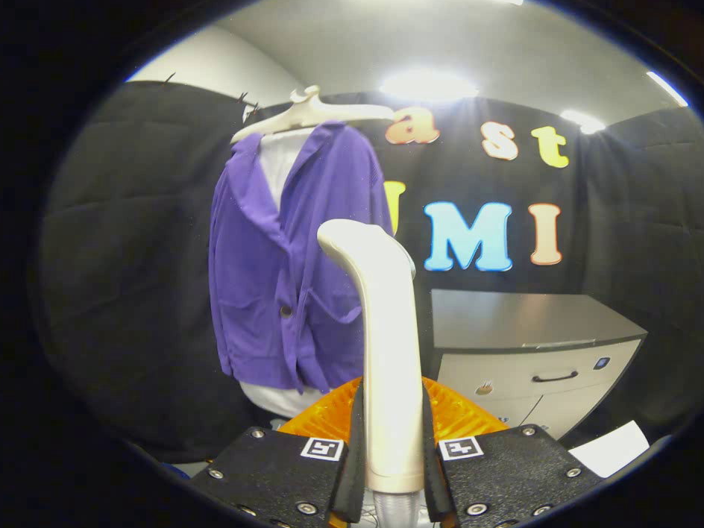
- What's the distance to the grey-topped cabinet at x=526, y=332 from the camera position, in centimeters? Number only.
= 34.7
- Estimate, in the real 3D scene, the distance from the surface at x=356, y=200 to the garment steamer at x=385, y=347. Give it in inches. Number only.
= 12.6
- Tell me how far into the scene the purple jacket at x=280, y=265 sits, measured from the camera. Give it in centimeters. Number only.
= 41.0
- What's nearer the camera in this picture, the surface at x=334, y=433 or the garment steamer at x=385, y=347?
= surface at x=334, y=433
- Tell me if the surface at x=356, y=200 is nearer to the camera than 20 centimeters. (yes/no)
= no
